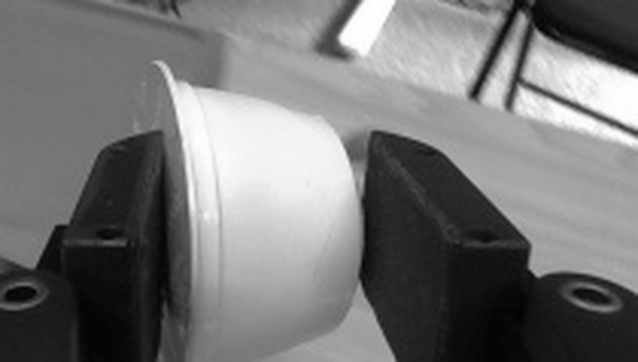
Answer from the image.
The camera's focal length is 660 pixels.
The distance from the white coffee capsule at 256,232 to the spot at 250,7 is 1.721m.
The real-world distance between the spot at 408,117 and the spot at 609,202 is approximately 0.122m.
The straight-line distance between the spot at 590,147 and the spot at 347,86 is 0.155m.
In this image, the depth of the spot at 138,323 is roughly 0.072m.
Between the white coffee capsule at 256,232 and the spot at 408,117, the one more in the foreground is the white coffee capsule at 256,232.
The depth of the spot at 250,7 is 1.736m.
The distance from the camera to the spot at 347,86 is 0.452m.
